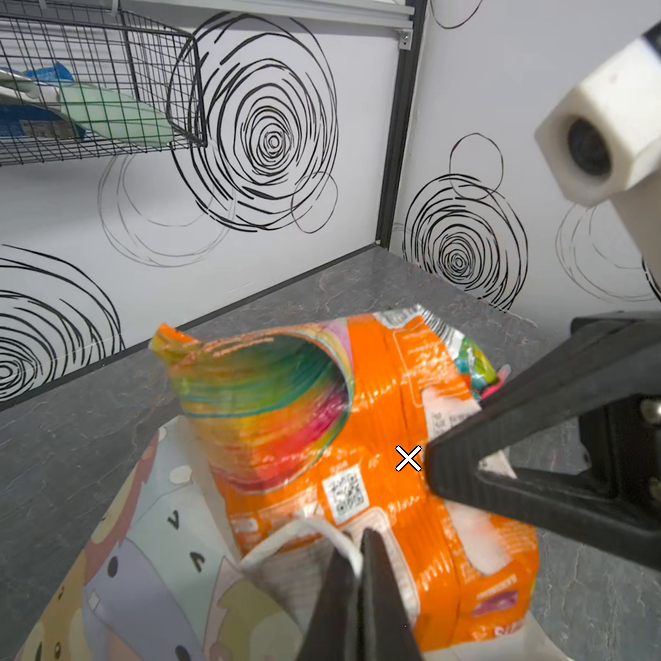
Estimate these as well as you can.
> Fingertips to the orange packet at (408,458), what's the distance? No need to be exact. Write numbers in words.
Three centimetres.
